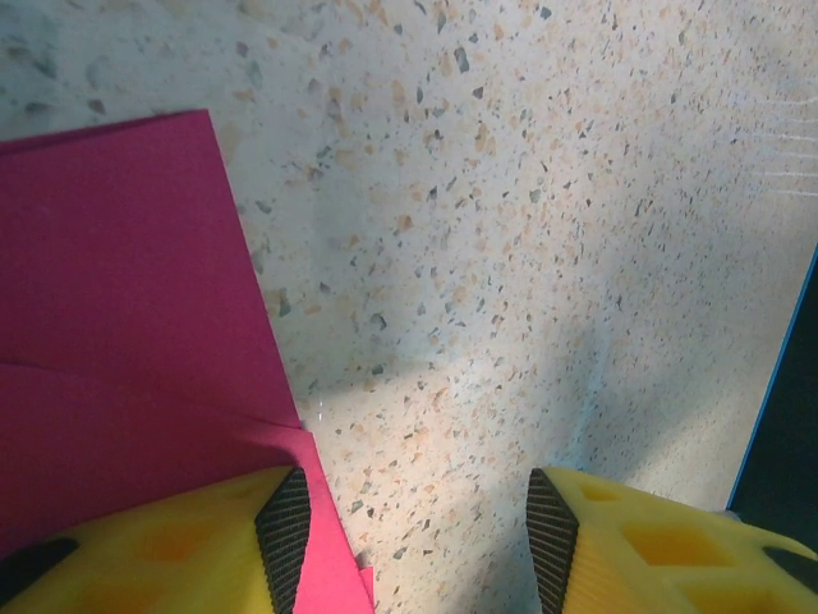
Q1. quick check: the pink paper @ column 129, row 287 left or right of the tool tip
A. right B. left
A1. B. left

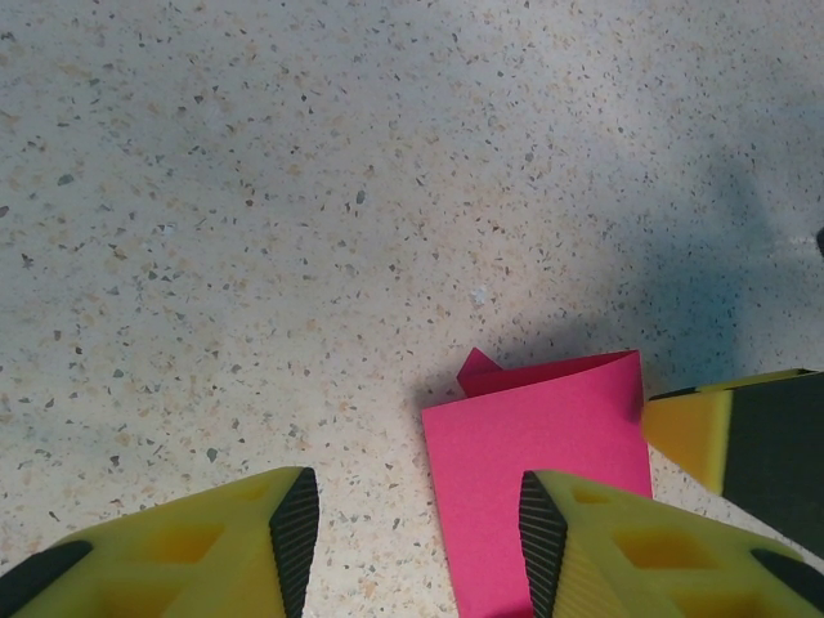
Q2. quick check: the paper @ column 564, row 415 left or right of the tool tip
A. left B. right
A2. B. right

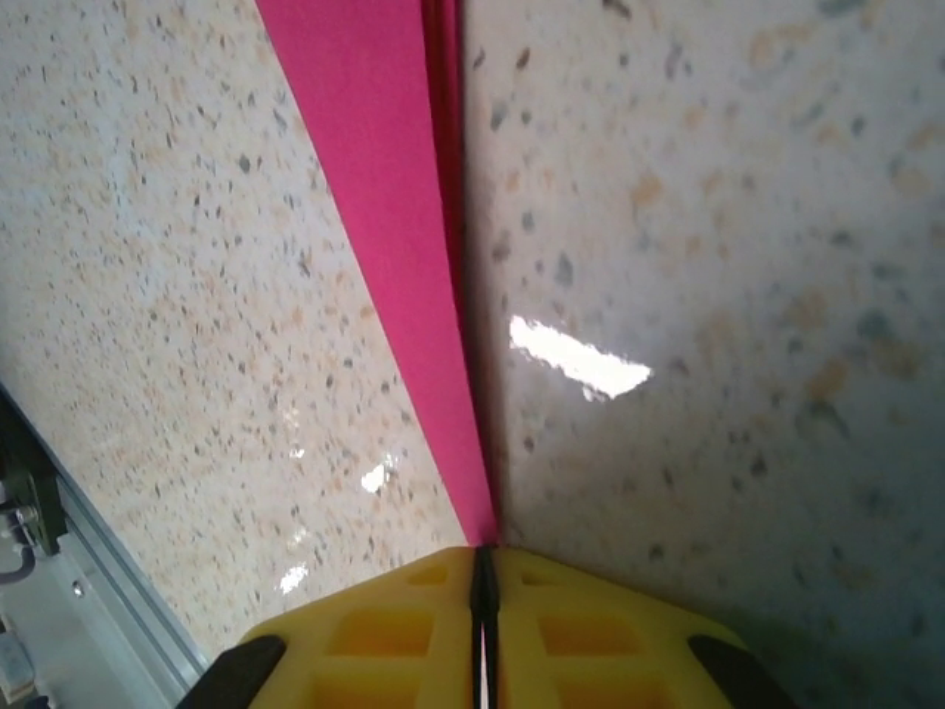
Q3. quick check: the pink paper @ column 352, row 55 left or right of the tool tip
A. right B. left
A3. B. left

